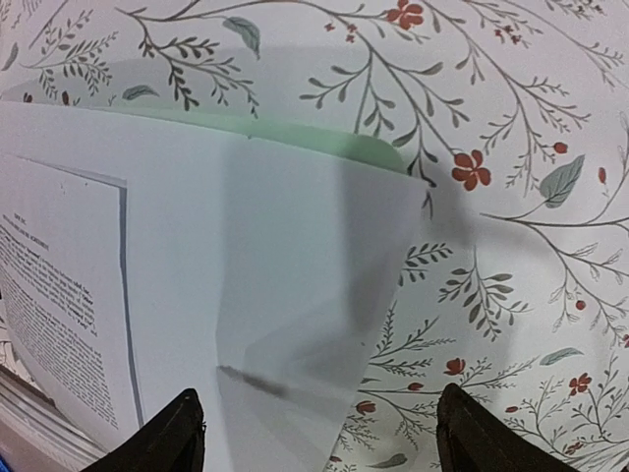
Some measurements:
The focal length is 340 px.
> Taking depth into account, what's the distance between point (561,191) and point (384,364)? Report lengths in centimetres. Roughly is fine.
13 cm
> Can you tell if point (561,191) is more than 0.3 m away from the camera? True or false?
False
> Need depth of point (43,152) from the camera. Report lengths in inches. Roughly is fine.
6 in
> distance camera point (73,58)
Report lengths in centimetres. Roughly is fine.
15 cm
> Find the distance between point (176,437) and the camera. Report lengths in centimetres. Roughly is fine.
7 cm
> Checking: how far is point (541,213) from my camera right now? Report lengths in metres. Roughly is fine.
0.14 m
